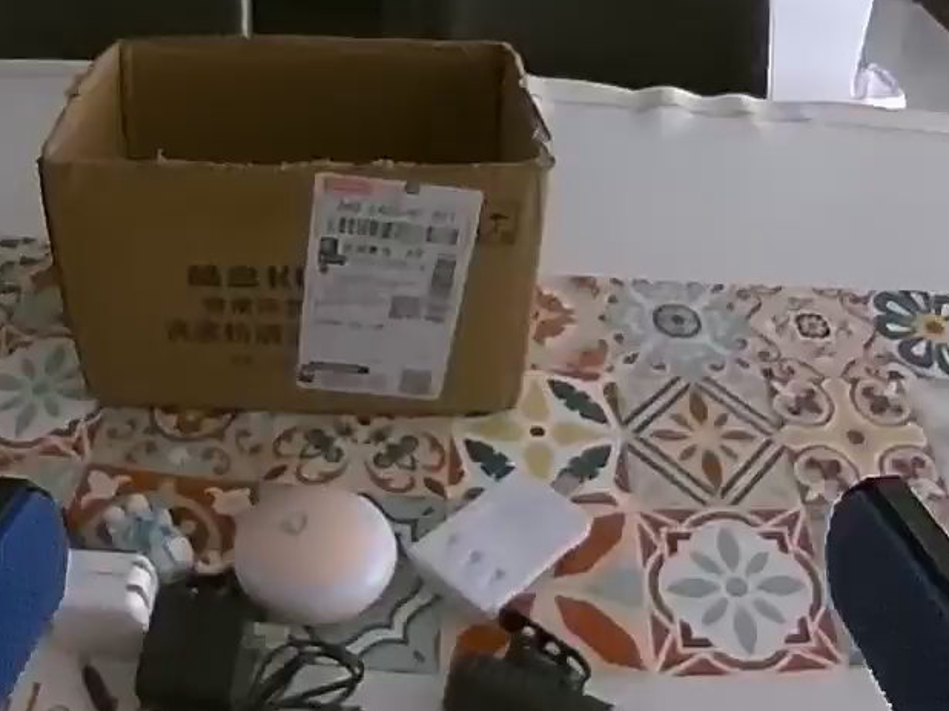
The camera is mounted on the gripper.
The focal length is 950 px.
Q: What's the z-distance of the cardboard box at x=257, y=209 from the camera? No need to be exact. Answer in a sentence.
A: It's about 42 centimetres away.
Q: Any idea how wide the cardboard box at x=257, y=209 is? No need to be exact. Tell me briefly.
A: About 23 centimetres, judging by the image.
